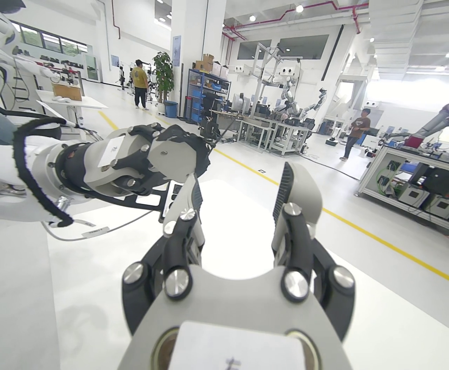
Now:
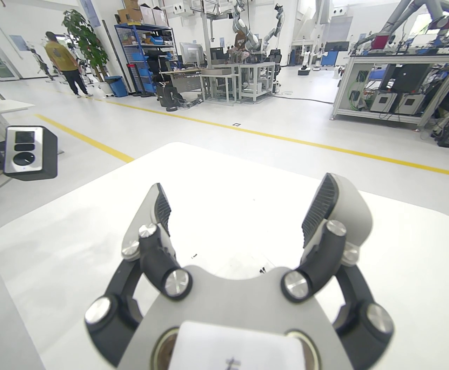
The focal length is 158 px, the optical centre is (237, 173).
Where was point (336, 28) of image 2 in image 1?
[367, 116]
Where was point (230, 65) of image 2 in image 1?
[270, 121]
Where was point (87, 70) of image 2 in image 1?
[153, 90]
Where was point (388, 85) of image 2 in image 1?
[419, 181]
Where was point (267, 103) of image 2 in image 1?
[293, 160]
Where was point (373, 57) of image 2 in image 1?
[406, 153]
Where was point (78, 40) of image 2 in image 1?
[158, 70]
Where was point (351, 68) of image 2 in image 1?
[383, 156]
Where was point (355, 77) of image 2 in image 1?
[386, 164]
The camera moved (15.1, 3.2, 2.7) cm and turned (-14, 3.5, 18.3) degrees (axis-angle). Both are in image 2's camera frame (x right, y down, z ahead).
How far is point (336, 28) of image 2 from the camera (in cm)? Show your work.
Same point in image 1: (367, 116)
Lens distortion: small
Corrected for the turn = (367, 116) rotated by (14, -3.5, -18.3) degrees = (338, 28)
Disparity in x = 338 - 336 = 2 px, too small to triangulate
Estimated depth ≈ 506.0 cm
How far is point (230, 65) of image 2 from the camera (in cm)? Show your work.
Same point in image 1: (270, 121)
Lens distortion: small
Corrected for the turn = (270, 121) rotated by (14, -3.5, -18.3) degrees = (237, 67)
Disparity in x = 237 - 230 = 7 px, too small to triangulate
Estimated depth ≈ 354.7 cm
